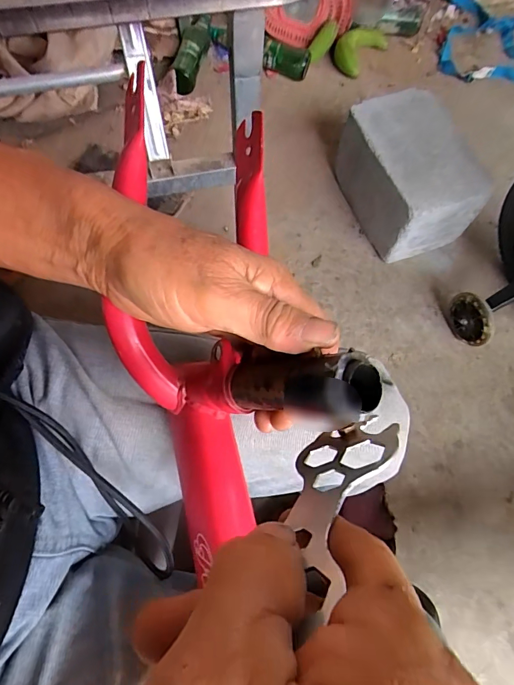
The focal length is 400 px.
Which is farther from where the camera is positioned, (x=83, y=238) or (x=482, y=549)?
(x=482, y=549)

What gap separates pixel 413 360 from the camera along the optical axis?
2.730ft

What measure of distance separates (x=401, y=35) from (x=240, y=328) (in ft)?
4.066

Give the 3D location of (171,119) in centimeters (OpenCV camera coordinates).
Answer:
(-21.5, -55.7, 101.1)

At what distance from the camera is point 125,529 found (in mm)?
382

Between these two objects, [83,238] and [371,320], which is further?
[371,320]

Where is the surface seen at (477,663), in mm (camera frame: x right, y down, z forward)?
(366, 531, 670)

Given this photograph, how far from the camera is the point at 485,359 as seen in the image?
2.739ft

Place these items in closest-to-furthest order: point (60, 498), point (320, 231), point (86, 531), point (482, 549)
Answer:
point (60, 498)
point (86, 531)
point (482, 549)
point (320, 231)

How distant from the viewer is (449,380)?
82.5 cm

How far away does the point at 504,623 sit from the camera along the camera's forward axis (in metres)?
0.685

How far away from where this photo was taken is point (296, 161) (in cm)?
98.4

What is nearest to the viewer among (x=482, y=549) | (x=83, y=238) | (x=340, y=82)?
(x=83, y=238)

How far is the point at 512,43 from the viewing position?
1090mm

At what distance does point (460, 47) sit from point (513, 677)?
56.66 inches

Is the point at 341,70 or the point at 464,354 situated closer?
the point at 464,354

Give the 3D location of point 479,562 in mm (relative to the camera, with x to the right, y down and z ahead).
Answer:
(394, 389, 715)

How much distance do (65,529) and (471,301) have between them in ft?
2.485

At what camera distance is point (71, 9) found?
0.330 m

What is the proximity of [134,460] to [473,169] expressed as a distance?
0.765 meters

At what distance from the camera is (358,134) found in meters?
0.801

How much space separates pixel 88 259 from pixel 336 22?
1.252 metres

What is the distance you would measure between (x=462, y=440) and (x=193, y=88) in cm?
100.9
